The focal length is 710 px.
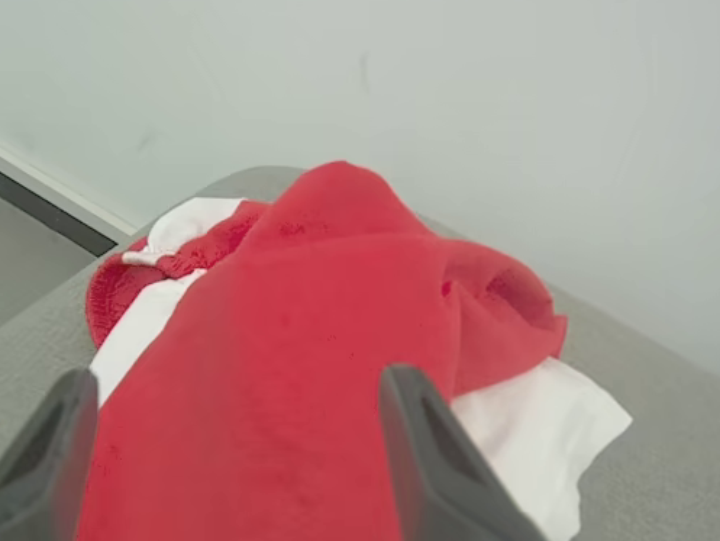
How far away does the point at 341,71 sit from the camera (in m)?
0.635

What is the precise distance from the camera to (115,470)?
0.199 metres

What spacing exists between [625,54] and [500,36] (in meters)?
0.090

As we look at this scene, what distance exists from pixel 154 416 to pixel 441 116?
1.553 ft

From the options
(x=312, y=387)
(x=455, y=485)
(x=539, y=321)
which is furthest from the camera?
(x=539, y=321)

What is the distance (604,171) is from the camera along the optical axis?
60.9 centimetres

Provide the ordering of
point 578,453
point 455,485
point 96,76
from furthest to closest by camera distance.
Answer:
point 96,76, point 578,453, point 455,485

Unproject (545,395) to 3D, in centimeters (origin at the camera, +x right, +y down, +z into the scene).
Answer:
(6.4, 4.4, 25.7)

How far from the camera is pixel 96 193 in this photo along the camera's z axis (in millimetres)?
768

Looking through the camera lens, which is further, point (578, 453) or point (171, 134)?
point (171, 134)

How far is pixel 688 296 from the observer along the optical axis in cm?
63.0

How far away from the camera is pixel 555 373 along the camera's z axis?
27.0 cm

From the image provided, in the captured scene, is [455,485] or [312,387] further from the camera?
[312,387]

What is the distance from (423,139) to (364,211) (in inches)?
16.60

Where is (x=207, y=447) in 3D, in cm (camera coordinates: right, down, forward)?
(-4.3, 5.0, 19.1)

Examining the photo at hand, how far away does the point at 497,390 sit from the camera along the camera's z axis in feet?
0.815

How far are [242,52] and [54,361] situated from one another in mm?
433

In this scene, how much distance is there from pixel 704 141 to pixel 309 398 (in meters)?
0.487

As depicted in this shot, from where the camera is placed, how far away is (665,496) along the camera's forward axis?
0.352 meters

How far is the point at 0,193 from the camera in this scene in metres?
0.823

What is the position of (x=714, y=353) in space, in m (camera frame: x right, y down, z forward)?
(0.296, 0.072, 0.641)

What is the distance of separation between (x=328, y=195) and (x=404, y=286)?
0.136 ft

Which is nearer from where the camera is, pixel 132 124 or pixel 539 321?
pixel 539 321
